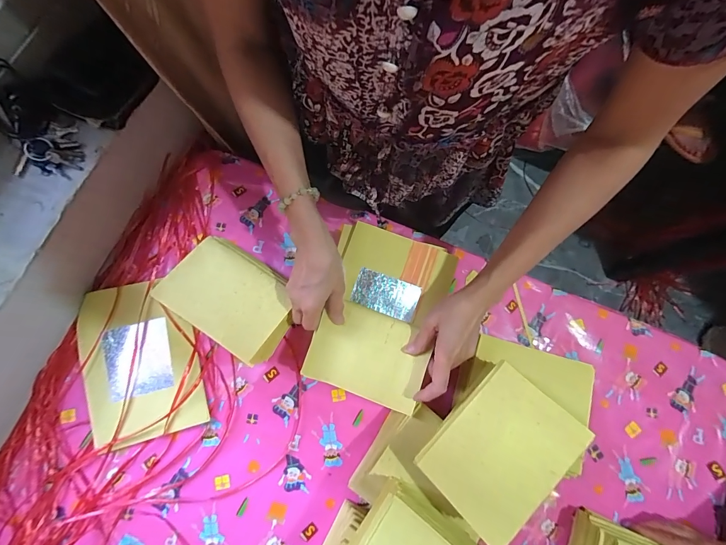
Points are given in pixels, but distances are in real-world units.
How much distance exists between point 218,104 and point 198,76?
59mm

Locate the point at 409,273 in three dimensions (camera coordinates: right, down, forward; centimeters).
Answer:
(6.7, 0.1, 51.1)

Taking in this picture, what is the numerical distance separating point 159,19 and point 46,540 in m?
0.69

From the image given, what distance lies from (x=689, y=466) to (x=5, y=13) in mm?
1077

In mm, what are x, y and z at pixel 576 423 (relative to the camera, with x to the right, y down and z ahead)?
(235, 166, 387)

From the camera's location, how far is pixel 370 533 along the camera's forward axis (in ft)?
1.27

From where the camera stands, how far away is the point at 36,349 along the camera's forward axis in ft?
1.69

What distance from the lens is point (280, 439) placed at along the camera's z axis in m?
0.53

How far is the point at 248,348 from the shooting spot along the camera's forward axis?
45.9cm

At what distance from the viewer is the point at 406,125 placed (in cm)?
32.8

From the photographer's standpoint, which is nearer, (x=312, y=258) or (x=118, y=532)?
(x=312, y=258)

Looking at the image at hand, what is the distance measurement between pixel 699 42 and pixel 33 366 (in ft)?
2.67

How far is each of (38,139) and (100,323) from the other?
0.858 feet

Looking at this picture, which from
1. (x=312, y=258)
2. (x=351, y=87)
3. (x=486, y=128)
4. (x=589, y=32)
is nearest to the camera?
(x=589, y=32)

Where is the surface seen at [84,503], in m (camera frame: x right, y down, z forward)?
(-0.397, 0.329, 0.501)

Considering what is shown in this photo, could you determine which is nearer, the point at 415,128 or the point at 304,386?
the point at 415,128

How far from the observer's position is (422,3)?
220 mm

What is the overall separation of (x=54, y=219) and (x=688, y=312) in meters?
1.91

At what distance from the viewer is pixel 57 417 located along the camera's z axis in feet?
1.72

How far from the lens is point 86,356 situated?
1.715ft

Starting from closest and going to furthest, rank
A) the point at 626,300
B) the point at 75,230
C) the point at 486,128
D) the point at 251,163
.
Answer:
the point at 486,128 < the point at 75,230 < the point at 251,163 < the point at 626,300

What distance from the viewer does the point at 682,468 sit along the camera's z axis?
0.52m

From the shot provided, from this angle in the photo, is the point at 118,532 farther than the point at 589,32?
Yes
